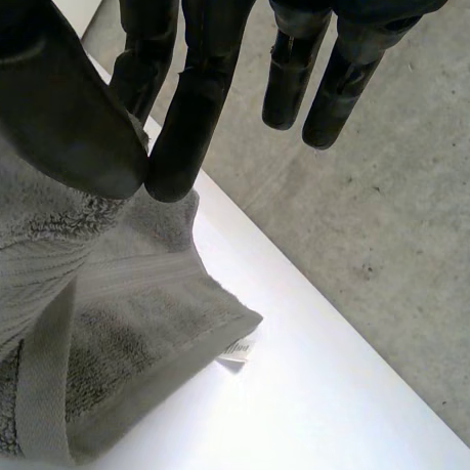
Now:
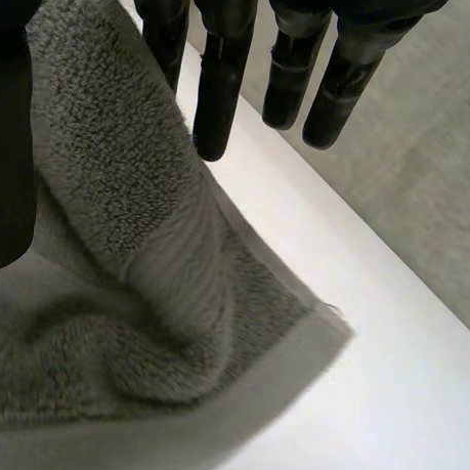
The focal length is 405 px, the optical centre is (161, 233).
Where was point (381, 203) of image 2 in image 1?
[271, 210]
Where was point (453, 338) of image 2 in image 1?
[329, 328]
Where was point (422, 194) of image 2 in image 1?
[304, 201]
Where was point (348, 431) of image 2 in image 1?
[212, 417]
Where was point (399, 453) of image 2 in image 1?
[259, 431]
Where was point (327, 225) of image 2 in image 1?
[219, 233]
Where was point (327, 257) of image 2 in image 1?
[215, 262]
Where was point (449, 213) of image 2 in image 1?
[325, 217]
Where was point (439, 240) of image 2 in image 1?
[319, 241]
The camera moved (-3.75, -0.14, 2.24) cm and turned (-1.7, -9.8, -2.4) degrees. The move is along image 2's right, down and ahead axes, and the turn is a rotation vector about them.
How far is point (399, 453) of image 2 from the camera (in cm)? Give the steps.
In image 1: (259, 431)
Lens distortion: small
With the camera's turn undone = (259, 431) rotated by (1.7, 9.8, 2.4) degrees = (325, 433)
Shift in x = 325 − 399 = -74 px
Pixels from centre = 325 − 161 = 164 px
Depth = (focal length × move right − pixels from centre × move ahead) ÷ shift = (405 × (-3.75) − 164 × 2.24) ÷ (-74) = (-1518.75 − 367.36) ÷ (-74) = -1886.11 ÷ (-74) = 25.5 cm
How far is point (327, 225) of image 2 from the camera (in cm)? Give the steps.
In image 1: (219, 233)
Lens distortion: small
With the camera's turn undone = (219, 233) rotated by (1.7, 9.8, 2.4) degrees = (292, 225)
Shift in x = 292 − 327 = -35 px
Pixels from centre = 292 − 161 = 131 px
Depth = (focal length × move right − pixels from centre × move ahead) ÷ shift = (405 × (-3.75) − 131 × 2.24) ÷ (-35) = (-1518.75 − 293.44) ÷ (-35) = -1812.19 ÷ (-35) = 51.8 cm
